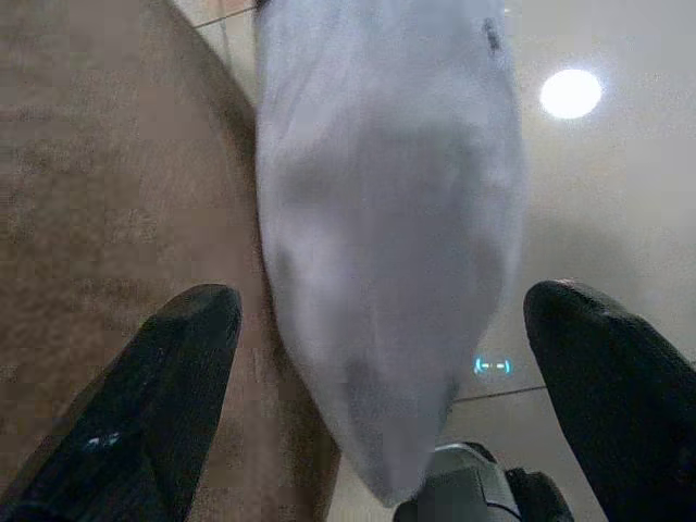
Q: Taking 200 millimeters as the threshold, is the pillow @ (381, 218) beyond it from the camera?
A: no
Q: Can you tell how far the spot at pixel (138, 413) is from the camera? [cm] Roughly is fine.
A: 6 centimeters
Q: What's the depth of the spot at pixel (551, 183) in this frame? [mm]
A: 485 millimeters
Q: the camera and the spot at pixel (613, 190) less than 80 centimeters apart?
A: yes
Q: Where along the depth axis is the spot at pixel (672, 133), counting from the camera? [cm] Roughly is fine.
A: 47 centimeters
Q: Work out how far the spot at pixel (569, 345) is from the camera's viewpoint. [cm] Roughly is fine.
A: 9 centimeters
